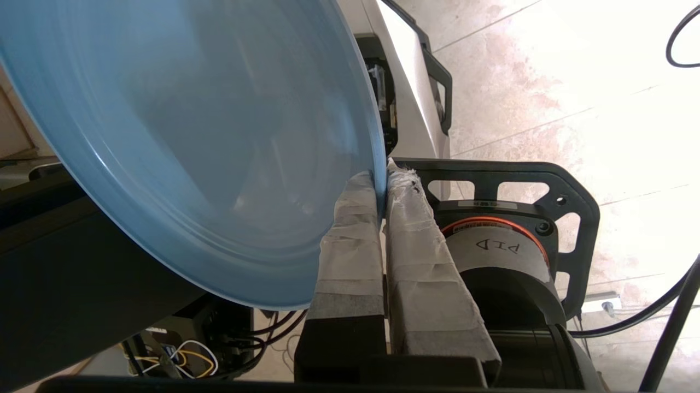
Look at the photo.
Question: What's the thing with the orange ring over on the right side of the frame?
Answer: It's a cylindrical robot part with a pale band that has handwriting on it, next to a black bracket.

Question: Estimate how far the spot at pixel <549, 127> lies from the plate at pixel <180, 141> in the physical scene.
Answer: roughly 108.9 cm

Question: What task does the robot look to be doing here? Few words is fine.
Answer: Holding a blue plate by its rim

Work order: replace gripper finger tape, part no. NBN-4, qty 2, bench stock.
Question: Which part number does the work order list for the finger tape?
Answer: The work order lists part number NBN-4.

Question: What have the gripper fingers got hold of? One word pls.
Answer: Plate

